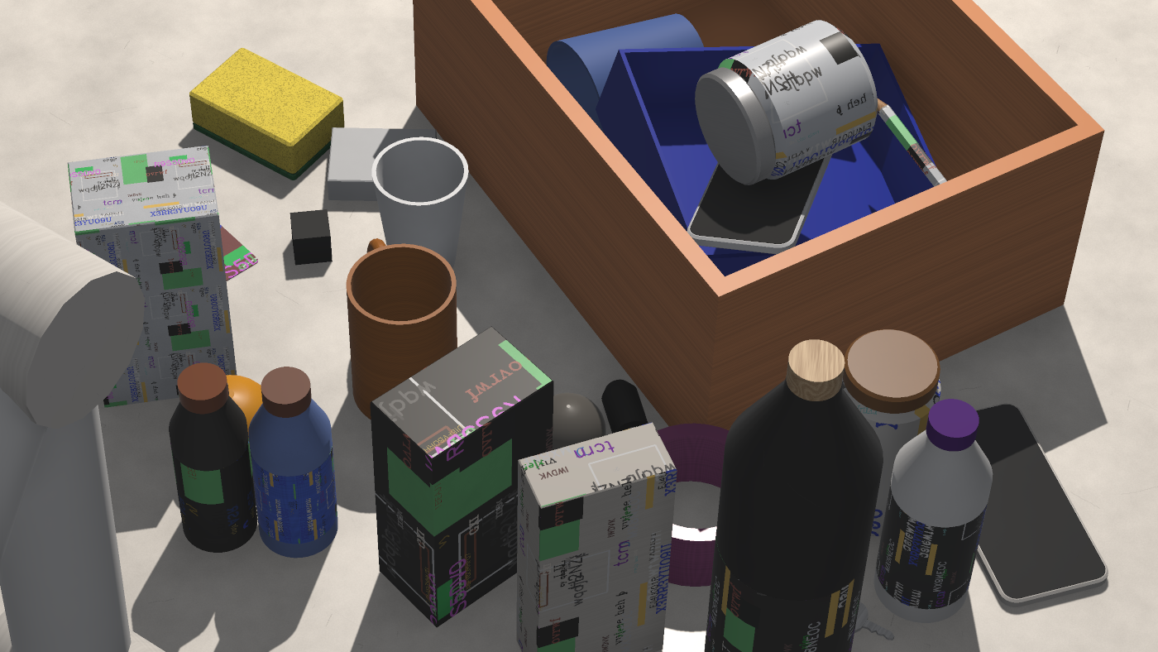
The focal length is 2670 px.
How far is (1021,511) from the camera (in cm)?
174.1

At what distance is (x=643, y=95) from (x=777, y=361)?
0.870 ft

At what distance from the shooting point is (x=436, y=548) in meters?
1.618

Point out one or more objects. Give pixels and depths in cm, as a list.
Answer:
- pencil [910,144]: 185.5 cm
- sponge [266,113]: 193.1 cm

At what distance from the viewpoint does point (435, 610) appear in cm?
166.5

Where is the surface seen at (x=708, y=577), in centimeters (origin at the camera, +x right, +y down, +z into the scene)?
(8.2, 16.0, 169.8)

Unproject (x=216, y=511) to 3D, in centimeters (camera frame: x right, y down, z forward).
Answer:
(-22.8, 11.7, 168.2)

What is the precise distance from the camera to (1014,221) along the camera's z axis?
1765mm

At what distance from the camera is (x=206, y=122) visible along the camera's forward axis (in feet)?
6.413

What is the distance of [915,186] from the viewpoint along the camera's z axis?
1.886 metres

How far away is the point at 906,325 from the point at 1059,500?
0.153 meters

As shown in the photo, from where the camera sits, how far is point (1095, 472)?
1.774m

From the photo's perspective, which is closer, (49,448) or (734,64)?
(49,448)

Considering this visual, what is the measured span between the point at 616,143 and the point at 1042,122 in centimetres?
29.5

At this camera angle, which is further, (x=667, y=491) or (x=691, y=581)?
(x=691, y=581)

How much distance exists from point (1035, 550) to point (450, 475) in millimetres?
401

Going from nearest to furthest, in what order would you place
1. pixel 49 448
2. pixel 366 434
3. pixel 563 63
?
1. pixel 49 448
2. pixel 366 434
3. pixel 563 63

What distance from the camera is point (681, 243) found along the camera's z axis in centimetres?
167.1
